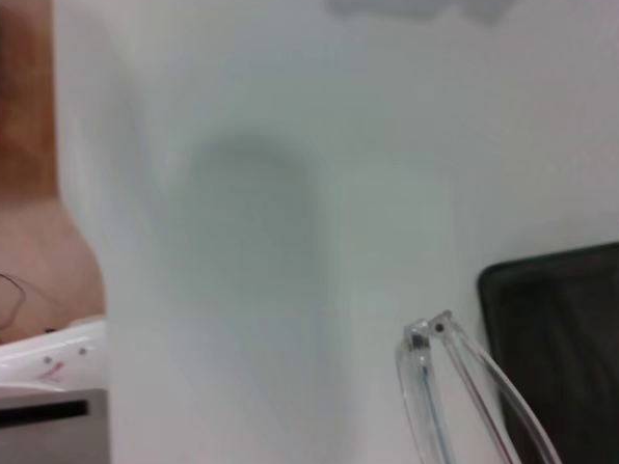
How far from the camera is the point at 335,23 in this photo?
329 mm

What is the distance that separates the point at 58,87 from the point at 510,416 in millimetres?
296

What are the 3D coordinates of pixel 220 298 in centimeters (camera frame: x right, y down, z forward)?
(-4.5, 3.4, 31.6)

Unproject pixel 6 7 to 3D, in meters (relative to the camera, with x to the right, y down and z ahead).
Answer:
(-0.677, -0.502, 1.422)

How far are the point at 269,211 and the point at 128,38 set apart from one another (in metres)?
0.134

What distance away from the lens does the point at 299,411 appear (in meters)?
0.297

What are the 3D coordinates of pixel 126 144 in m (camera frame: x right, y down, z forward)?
(-0.100, -0.048, 0.347)

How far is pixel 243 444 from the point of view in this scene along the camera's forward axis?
30.0 cm

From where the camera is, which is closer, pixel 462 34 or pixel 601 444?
pixel 601 444

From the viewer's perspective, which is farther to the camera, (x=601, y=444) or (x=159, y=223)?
(x=159, y=223)

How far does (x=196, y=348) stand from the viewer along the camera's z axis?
31.4cm

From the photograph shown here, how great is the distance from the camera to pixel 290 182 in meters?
0.319

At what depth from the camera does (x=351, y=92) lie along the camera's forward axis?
320 millimetres

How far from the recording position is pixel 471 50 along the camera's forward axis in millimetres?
308

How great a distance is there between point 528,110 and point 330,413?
0.554 ft

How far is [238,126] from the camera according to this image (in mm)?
332

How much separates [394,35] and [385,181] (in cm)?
7.5

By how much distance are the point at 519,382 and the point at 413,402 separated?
48 millimetres

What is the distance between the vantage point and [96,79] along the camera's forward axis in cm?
35.9

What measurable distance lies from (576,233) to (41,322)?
119.1cm

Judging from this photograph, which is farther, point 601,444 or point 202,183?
point 202,183
